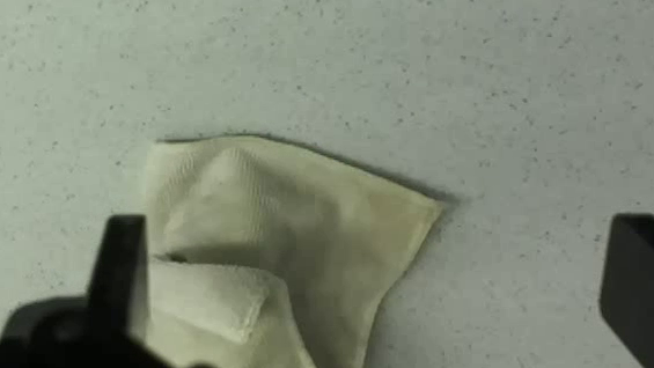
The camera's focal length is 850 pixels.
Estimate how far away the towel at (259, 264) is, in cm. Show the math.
Physical size ≈ 12.9 cm
Edges: (145, 215), (375, 315)
Size in the image = √((375 - 145)² + (315 - 215)²) = 251 px
Distance = focal length × physical size / size in the image = 850 × 12.9 / 251 = 43.7 cm
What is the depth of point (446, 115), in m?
0.404
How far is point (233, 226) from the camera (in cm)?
40.6
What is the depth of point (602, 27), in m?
0.378
